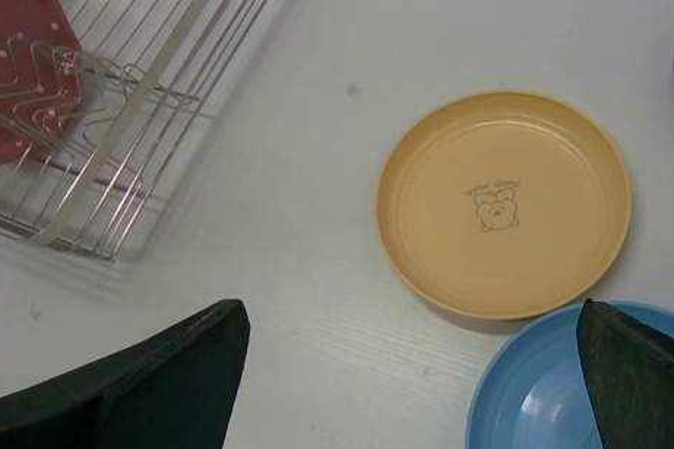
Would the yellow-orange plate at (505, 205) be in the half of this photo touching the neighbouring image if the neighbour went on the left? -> no
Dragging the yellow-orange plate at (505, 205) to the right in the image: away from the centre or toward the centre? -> away from the centre
